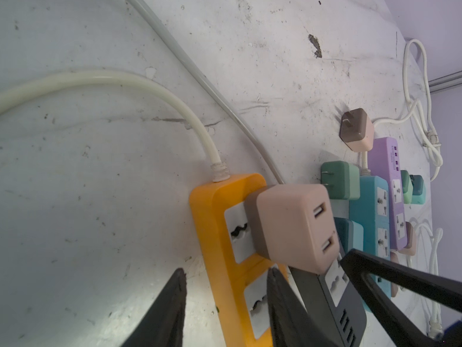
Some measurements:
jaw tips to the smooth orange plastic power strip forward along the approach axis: 0.8 inches
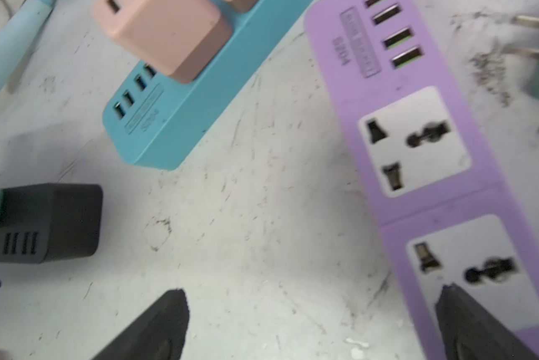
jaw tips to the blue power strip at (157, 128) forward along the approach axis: 3.5 inches
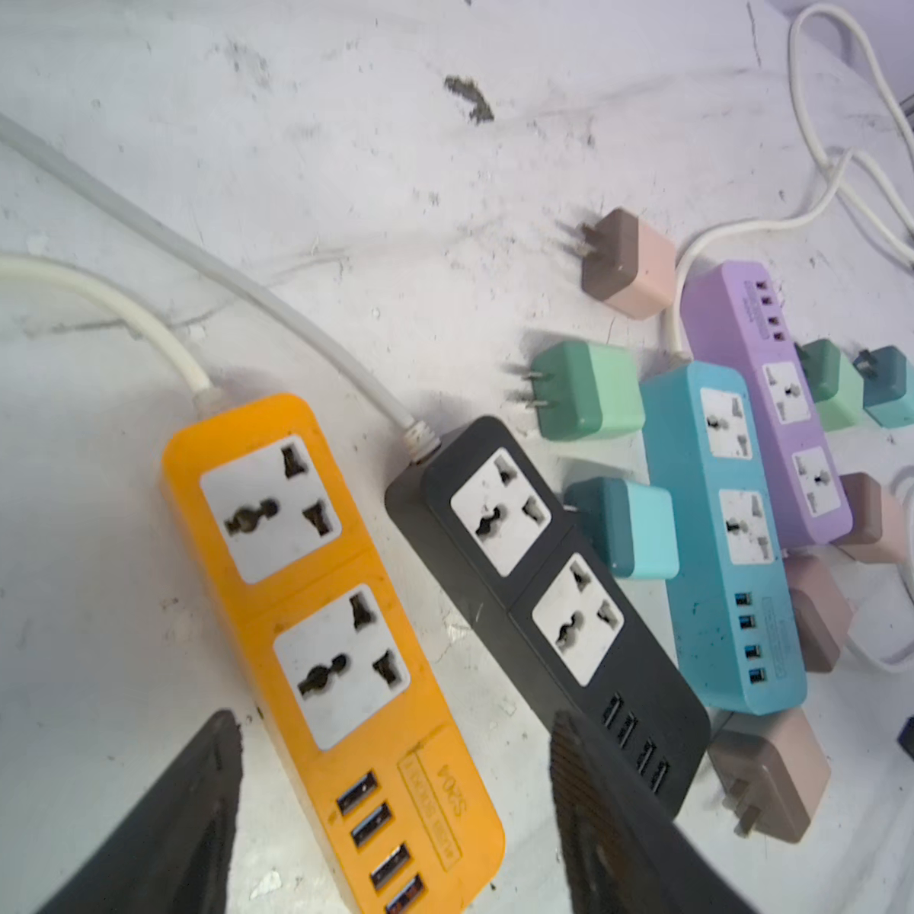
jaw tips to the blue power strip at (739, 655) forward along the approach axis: 4.1 inches
